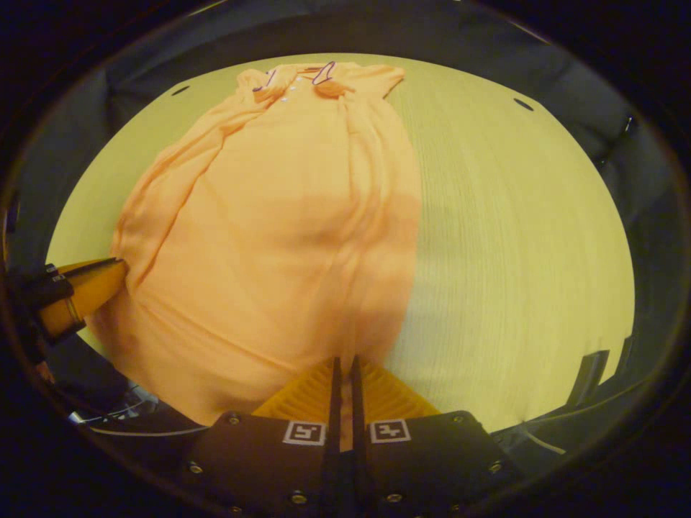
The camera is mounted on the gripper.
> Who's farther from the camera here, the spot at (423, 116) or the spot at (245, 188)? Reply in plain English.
I think the spot at (423, 116).
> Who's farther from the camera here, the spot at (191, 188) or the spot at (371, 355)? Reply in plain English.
I think the spot at (191, 188).
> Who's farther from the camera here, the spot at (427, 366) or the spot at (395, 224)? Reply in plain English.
I think the spot at (395, 224).
